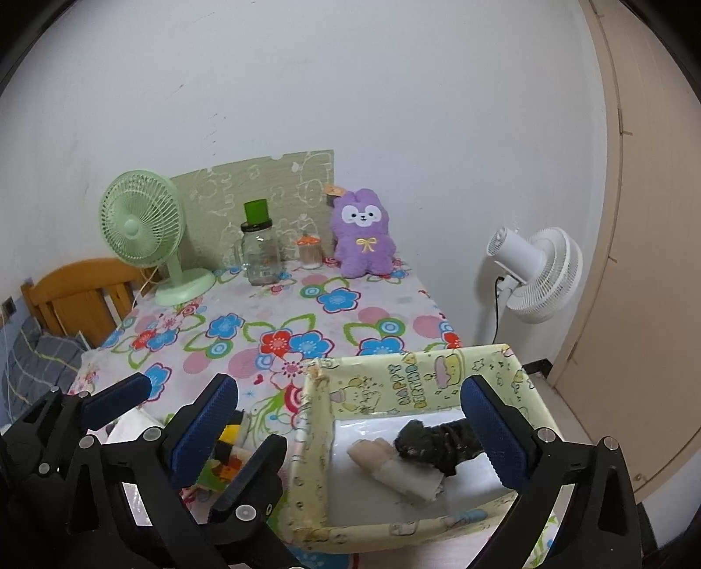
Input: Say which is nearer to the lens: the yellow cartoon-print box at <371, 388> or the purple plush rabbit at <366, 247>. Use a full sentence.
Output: For the yellow cartoon-print box at <371, 388> versus the purple plush rabbit at <366, 247>, closer to the camera is the yellow cartoon-print box.
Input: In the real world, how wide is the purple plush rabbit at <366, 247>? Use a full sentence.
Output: In reality, the purple plush rabbit at <366, 247> is 11.7 cm wide.
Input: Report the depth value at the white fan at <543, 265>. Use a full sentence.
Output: From where the picture was taken, the white fan at <543, 265> is about 57.0 cm away.
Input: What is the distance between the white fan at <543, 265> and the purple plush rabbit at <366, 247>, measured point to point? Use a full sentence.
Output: Taking depth into account, the white fan at <543, 265> and the purple plush rabbit at <366, 247> are 47.5 cm apart.
